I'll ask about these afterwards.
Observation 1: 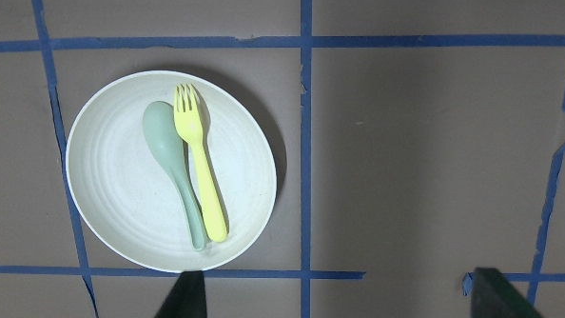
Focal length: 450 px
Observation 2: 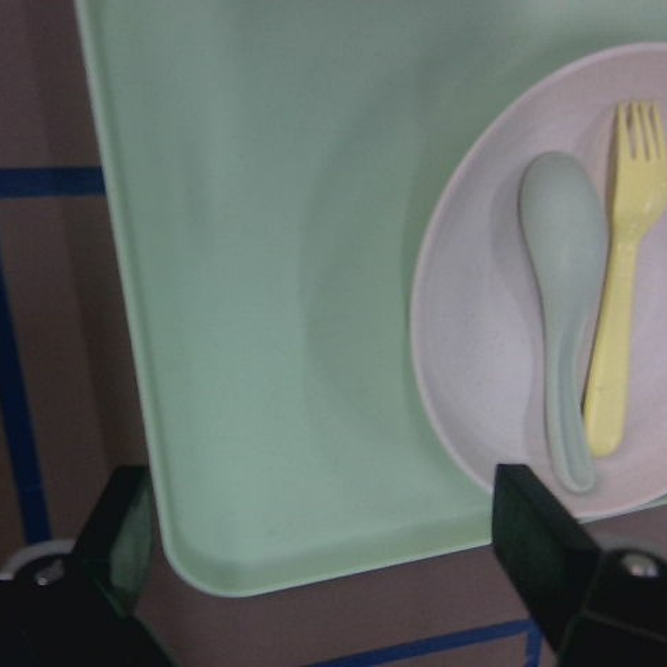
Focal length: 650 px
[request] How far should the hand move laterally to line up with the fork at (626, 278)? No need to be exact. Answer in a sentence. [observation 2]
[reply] I need to move sideways to line up with the fork at (626, 278), and the move is 14 cm right.
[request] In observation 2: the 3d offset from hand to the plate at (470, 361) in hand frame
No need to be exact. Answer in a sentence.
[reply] For the tool tip to get to the plate at (470, 361), move it 7 cm right, 0 cm up and 12 cm forward.
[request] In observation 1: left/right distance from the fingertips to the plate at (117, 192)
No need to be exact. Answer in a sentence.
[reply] The left-right offset of the plate at (117, 192) with respect to the end effector is 20 cm left.
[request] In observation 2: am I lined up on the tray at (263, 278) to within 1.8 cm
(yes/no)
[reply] no
